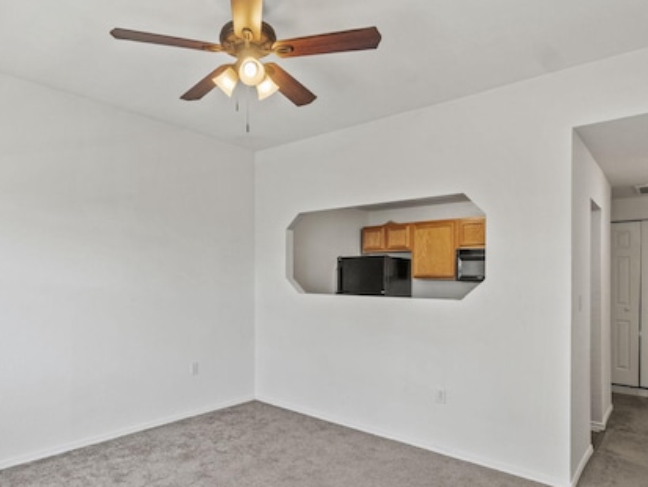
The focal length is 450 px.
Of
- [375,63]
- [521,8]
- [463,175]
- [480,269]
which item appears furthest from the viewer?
[480,269]

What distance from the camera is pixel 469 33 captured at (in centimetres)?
271

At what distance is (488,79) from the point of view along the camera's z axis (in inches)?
130

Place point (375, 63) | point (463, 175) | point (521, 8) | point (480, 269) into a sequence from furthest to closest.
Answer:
1. point (480, 269)
2. point (463, 175)
3. point (375, 63)
4. point (521, 8)

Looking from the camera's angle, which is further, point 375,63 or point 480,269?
point 480,269

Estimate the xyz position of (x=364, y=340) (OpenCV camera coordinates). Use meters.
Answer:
(0.35, 0.87, 3.99)

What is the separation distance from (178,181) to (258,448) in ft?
8.05

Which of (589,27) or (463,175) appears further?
(463,175)

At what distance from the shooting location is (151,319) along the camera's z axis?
3.77 m

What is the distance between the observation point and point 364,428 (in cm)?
387

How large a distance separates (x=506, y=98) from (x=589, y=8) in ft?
2.96

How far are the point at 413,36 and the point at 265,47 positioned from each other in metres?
0.98

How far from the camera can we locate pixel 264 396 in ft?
15.1

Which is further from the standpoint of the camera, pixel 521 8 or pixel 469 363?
pixel 469 363

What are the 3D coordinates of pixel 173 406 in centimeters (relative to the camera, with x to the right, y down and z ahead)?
(-139, 149, 387)

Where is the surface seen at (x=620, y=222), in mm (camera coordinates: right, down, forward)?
(3483, -220, 5762)

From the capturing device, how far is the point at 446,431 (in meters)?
3.45

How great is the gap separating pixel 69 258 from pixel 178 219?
3.48 feet

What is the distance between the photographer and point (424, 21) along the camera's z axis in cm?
256

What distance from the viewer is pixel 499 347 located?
3297 millimetres

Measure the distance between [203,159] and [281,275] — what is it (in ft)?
4.59

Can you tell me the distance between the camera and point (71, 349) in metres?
3.21

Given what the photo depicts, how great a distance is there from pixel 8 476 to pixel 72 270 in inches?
58.1
